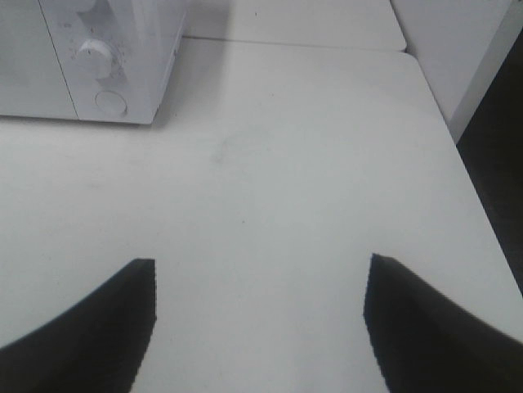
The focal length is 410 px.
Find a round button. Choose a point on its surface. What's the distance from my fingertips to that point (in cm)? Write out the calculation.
Where the fingertips would meet: at (262, 286), depth ~ 12.0 cm
Round button: at (111, 102), depth ~ 49.8 cm
Forward = object depth - fingertip depth = 49.8 - 12.0 = 37.8 cm
Right of the fingertips ~ -18.2 cm
Down from the fingertips ~ -12.6 cm
Total distance = sqrt(forward**2 + right**2 + down**2) = sqrt(37.8**2 + (-18.2)**2 + (-12.6)**2) = 43.8 cm
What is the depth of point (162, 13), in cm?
53.0
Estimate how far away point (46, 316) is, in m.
0.364
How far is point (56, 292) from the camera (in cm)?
38.0
